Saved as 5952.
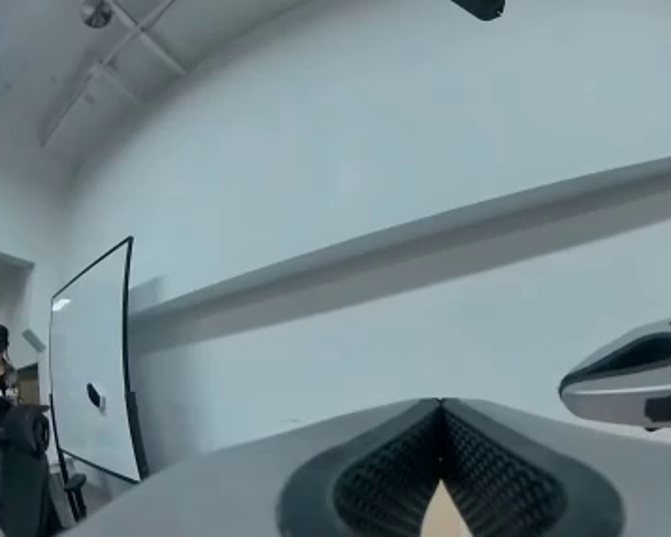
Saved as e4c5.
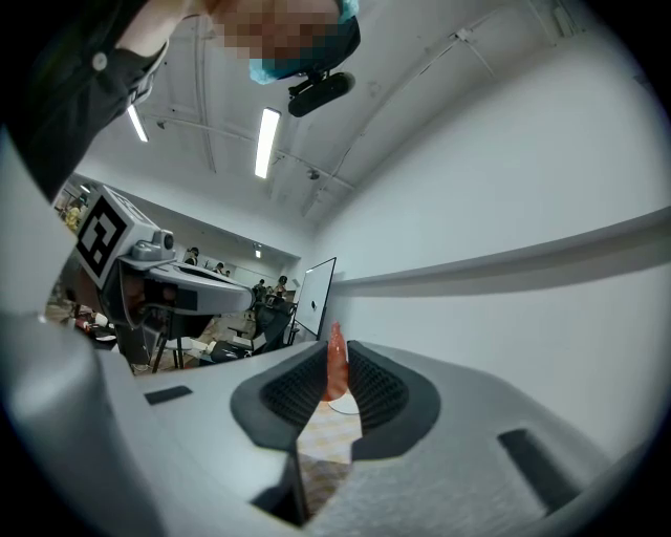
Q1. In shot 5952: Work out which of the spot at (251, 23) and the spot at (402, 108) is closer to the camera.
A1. The spot at (402, 108)

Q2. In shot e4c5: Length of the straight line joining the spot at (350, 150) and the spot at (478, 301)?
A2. 77.7 in

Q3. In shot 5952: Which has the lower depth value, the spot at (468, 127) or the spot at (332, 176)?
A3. The spot at (468, 127)

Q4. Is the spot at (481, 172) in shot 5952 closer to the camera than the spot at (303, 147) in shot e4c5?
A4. Yes

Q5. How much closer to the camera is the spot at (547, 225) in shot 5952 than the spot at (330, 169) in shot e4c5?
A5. 64.7 in

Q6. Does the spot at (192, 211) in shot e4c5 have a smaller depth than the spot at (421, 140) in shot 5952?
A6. No

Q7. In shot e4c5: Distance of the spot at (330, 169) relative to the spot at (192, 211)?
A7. 123.3 in

